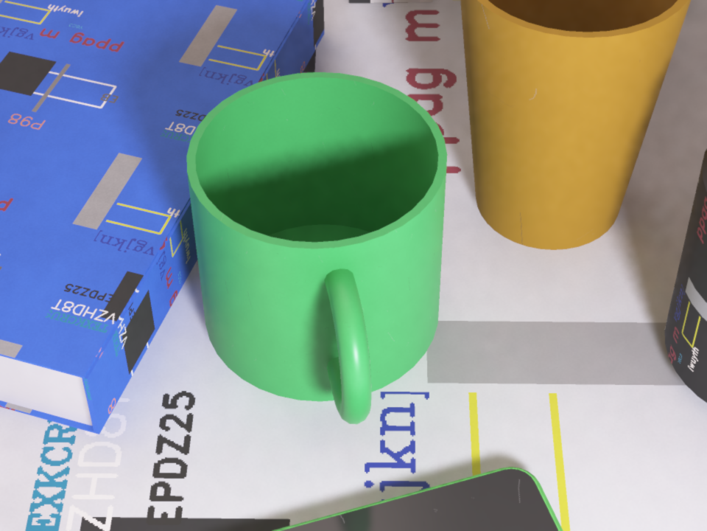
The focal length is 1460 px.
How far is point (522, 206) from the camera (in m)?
0.563
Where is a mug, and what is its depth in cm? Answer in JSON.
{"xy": [319, 190], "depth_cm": 57.0}
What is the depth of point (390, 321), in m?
0.508
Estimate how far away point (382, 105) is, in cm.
53.0
